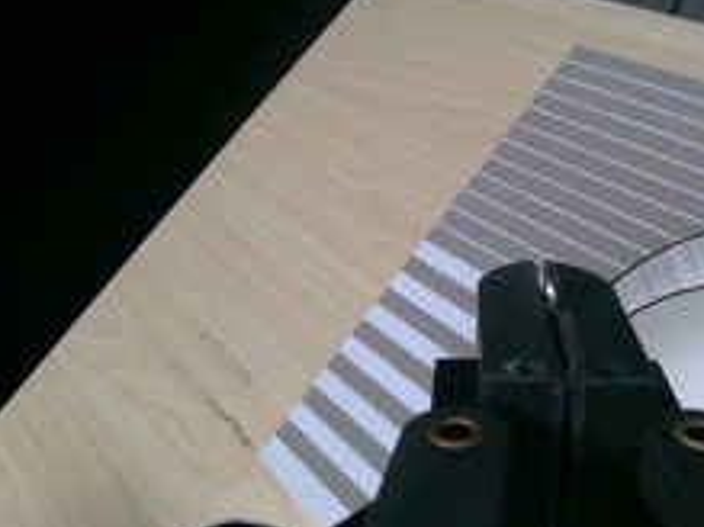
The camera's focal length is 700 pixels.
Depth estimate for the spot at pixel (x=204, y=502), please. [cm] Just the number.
39.8

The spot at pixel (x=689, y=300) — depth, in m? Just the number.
0.229

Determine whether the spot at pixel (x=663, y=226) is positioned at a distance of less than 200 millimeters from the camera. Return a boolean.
false

